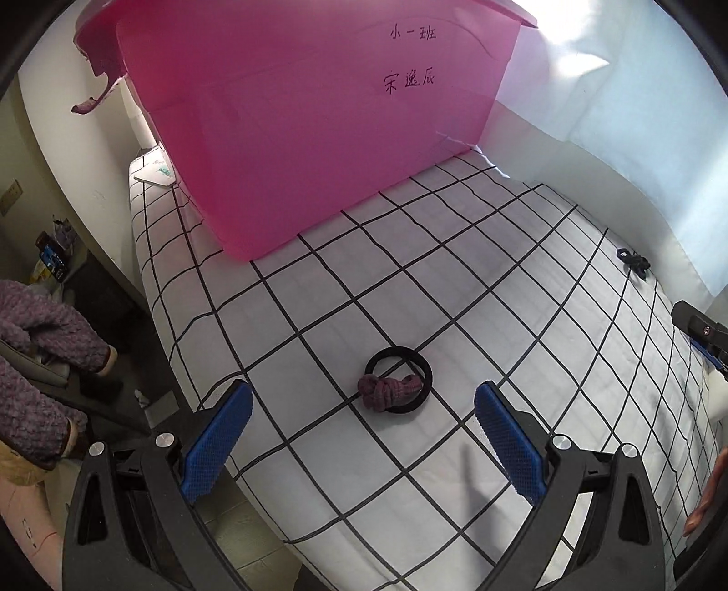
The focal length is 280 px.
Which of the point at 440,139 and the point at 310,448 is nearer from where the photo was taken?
the point at 310,448

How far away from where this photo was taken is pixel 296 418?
0.428 feet

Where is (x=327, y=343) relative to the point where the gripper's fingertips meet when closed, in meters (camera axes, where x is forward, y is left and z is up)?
(0.022, 0.020, 0.013)

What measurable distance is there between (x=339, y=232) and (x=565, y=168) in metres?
0.266

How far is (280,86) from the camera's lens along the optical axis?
0.298 feet

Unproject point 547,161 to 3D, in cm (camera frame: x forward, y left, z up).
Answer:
(22.3, -19.5, 15.2)

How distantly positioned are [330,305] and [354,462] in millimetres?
89

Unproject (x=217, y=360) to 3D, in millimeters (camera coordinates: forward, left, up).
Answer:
(144, 85, -33)

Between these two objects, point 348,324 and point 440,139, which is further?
point 440,139

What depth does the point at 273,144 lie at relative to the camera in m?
0.116

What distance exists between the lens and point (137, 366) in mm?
867

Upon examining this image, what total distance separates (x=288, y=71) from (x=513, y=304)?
18.5cm

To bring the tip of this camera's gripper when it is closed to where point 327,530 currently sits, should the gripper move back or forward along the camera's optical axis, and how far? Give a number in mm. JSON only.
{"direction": "back", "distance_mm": 30}

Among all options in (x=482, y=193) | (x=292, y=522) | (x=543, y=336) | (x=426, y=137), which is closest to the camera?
(x=292, y=522)

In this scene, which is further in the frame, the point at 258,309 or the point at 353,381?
the point at 258,309

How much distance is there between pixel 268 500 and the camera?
0.108m

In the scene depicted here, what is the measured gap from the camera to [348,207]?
8.13 inches

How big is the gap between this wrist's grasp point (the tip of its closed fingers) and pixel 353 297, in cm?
5.3

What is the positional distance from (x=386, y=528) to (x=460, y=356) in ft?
0.333

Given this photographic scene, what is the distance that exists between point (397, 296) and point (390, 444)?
0.086 metres

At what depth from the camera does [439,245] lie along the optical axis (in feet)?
0.627

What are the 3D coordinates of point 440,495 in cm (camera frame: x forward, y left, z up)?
(11.1, -3.8, -9.5)

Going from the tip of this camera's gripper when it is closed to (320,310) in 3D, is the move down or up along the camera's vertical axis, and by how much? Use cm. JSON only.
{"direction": "up", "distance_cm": 3.1}

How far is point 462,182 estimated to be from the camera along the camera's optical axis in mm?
234

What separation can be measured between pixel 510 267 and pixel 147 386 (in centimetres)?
122.4

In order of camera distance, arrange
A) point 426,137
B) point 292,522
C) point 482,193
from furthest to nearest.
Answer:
point 482,193 → point 426,137 → point 292,522

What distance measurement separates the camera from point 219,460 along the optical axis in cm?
7.2
